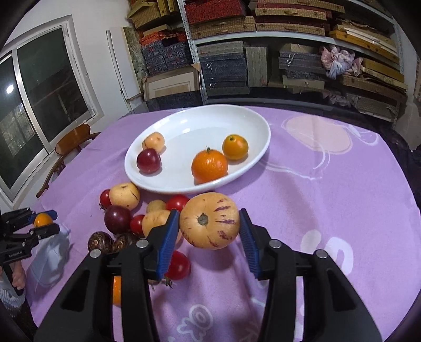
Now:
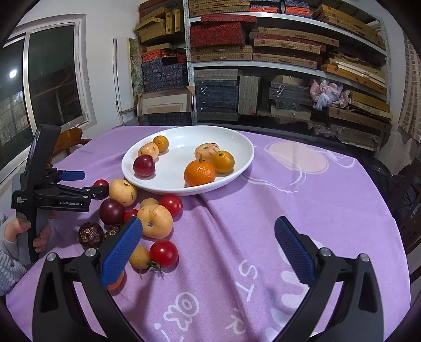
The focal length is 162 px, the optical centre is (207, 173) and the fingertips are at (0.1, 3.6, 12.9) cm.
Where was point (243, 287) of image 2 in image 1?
[259, 302]
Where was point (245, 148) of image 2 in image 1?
[259, 128]
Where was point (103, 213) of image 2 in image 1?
[108, 223]
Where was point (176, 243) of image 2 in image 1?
[187, 252]
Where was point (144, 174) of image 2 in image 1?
[149, 170]
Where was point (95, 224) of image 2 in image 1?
[103, 234]
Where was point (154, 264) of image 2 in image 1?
[163, 278]
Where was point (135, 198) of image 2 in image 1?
[139, 201]
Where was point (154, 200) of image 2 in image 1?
[160, 203]
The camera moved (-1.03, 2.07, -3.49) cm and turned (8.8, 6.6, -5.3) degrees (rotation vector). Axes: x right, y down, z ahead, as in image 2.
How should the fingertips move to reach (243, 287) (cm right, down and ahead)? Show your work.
Same point in image 1: (259, 302)
Lens distortion: too large to triangulate
Depth by eye ≈ 11.9 cm
Right of the camera ≈ 3.3 cm
Down from the camera ≈ 10.4 cm
From the fingertips = (right, down, depth) - fingertips = (3.3, 10.4, 11.9) - (0.1, 3.6, 12.9) = (3.2, 6.8, -1.0) cm
If I closed now, would that point be between the fingertips? no
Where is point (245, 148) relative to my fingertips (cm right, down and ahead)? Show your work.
Same point in image 1: (259, 128)
Lens distortion: too large to triangulate
Depth by eye ≈ 31.3 cm
Right of the camera ≈ 7.5 cm
Down from the camera ≈ -4.9 cm
From the fingertips = (right, down, depth) - fingertips = (7.5, -4.9, 31.3) - (0.1, 3.6, 12.9) = (7.4, -8.5, 18.4) cm
If I closed now, would that point be between the fingertips? no
